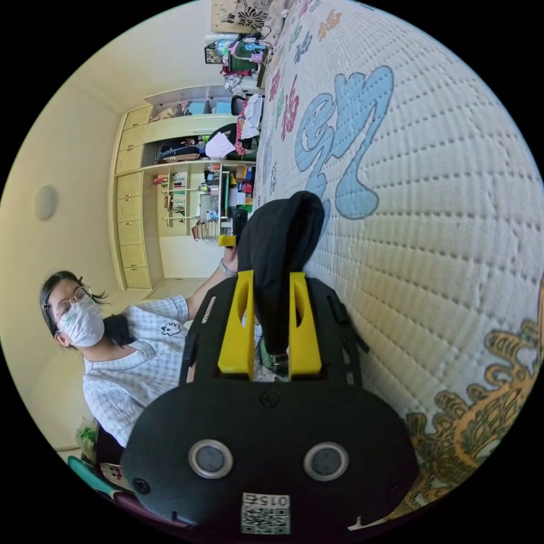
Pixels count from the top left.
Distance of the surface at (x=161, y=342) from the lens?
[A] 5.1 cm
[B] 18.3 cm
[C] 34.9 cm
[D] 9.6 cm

[C] 34.9 cm

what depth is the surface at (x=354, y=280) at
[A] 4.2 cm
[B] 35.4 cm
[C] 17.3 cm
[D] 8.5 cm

[D] 8.5 cm

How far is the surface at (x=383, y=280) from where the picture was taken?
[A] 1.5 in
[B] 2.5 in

[B] 2.5 in

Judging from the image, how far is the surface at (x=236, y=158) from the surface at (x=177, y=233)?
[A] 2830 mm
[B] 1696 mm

[B] 1696 mm

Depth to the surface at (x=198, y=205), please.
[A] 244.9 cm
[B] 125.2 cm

[A] 244.9 cm

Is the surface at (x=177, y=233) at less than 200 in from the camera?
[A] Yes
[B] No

[A] Yes

